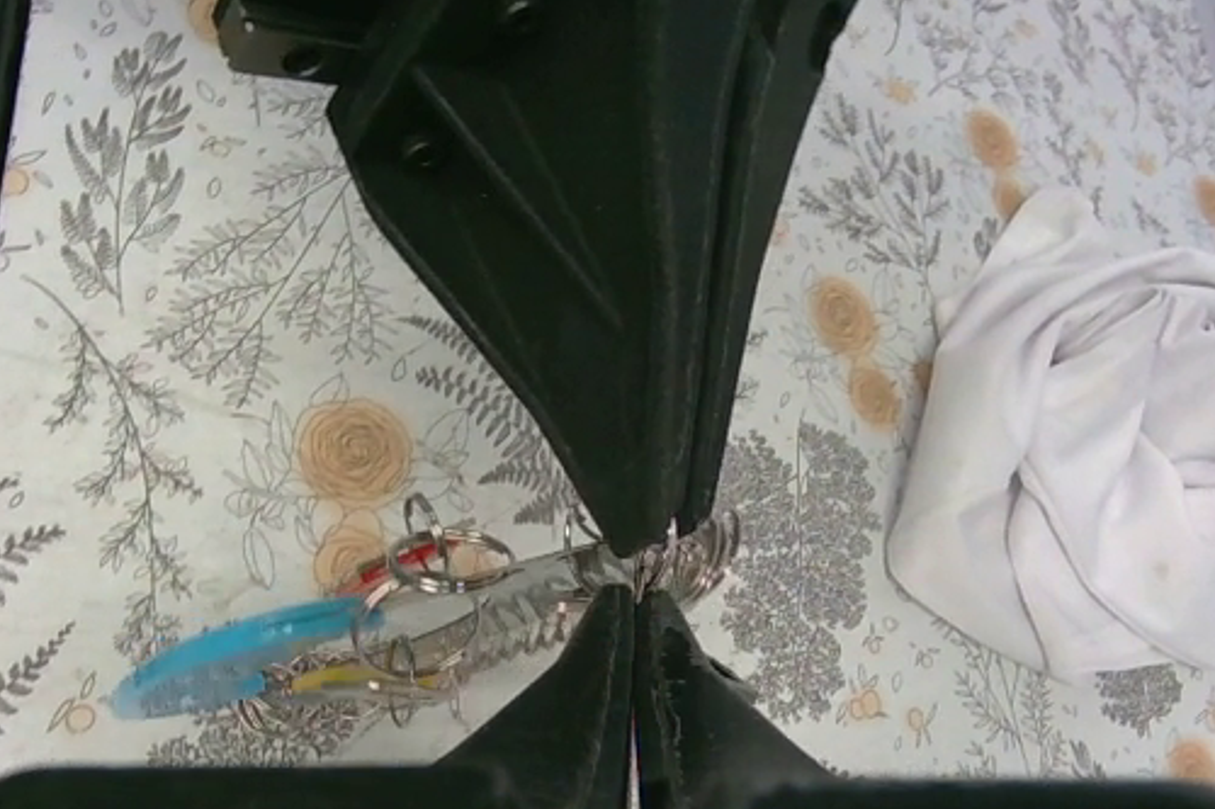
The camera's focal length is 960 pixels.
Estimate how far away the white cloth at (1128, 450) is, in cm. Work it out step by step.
Physical span ≈ 20.6 cm
Edges: (1083, 672), (1169, 251)
Span in the image = √((1169 - 1083)² + (672 - 251)²) = 430 px
Distance from the camera = focal length · physical span / span in the image = 960 · 20.6 / 430 = 46.0 cm
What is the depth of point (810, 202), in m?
0.456
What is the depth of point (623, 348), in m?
0.141
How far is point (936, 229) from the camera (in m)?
0.491
